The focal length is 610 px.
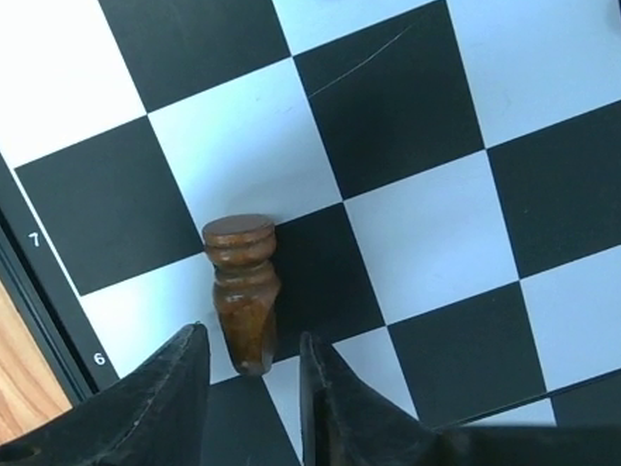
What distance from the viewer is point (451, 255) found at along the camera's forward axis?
0.153m

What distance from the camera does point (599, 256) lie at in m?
0.156

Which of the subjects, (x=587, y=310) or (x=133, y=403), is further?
(x=587, y=310)

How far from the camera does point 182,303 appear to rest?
0.501ft

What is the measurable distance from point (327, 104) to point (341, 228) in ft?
0.098

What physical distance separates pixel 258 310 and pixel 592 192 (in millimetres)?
86

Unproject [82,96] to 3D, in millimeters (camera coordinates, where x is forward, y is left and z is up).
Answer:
(137, 52, 31)

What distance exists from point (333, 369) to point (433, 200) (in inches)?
2.23

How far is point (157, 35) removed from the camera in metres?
0.134

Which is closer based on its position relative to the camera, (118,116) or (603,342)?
(118,116)

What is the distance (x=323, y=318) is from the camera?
0.512 ft

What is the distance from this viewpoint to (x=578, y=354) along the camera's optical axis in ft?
0.536

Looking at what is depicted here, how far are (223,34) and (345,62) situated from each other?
0.092ft

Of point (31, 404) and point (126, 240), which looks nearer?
point (126, 240)

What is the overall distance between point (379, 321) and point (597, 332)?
0.058 meters

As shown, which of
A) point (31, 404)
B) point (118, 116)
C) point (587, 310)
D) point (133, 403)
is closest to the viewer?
point (133, 403)

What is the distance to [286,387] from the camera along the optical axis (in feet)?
0.530

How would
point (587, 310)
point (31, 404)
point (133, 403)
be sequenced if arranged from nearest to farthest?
point (133, 403), point (587, 310), point (31, 404)

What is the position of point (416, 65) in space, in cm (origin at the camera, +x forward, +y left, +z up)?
(14.0, -2.4, 3.7)

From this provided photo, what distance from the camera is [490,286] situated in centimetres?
15.6

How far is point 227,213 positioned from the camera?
0.147 m

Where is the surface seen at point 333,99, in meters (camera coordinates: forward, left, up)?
(0.141, -0.005, 0.030)

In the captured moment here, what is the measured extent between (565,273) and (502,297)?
17 mm
